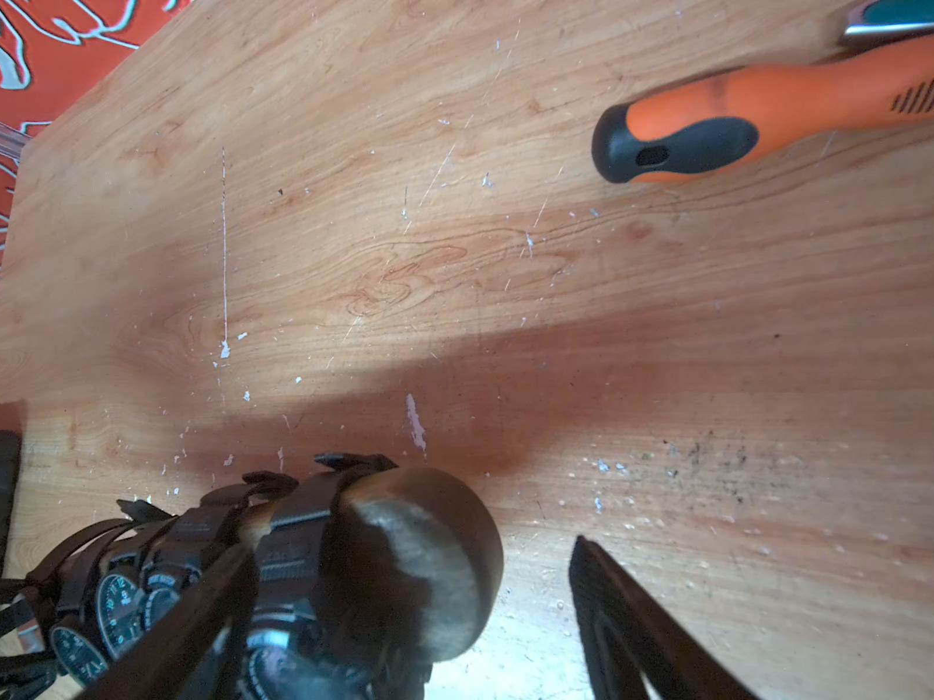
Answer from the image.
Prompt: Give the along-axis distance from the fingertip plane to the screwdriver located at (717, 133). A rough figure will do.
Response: Ignoring sideways offset, the screwdriver located at (717, 133) is ahead of the fingertips along the tool axis by 9 cm.

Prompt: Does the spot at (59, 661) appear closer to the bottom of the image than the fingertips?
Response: Yes.

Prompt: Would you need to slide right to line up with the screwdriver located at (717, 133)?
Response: yes

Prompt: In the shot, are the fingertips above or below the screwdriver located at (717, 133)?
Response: The fingertips appear below the screwdriver located at (717, 133) in the shot.

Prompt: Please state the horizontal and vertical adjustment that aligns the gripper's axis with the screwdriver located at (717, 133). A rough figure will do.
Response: In gripper coordinates, pointing the fingers straight at the screwdriver located at (717, 133) calls for a shift of 11 cm right and 9 cm up.

